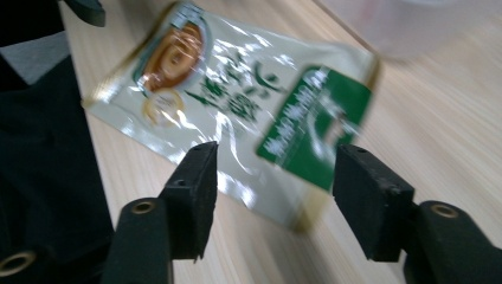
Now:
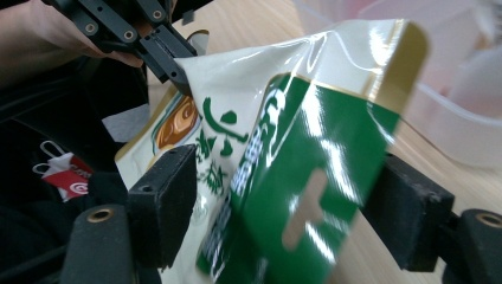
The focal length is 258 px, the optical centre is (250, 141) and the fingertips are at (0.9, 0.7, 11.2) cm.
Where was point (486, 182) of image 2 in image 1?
[413, 78]
